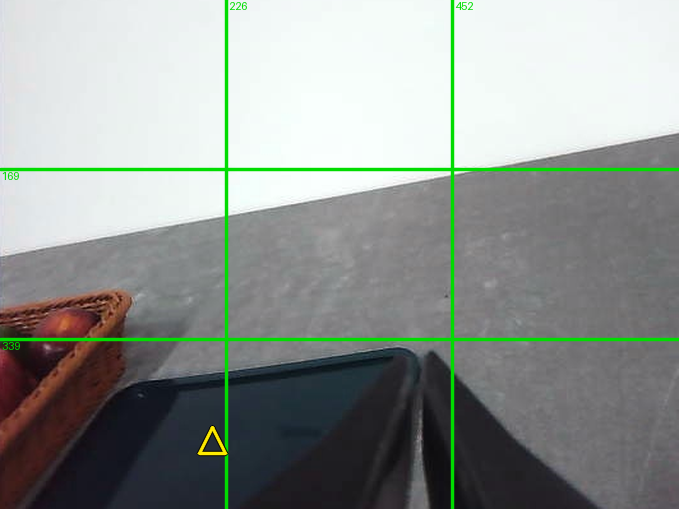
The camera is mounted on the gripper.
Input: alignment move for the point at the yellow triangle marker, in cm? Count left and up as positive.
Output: (+14.5, -21.7)
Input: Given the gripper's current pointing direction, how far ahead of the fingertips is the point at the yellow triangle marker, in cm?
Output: 23.0
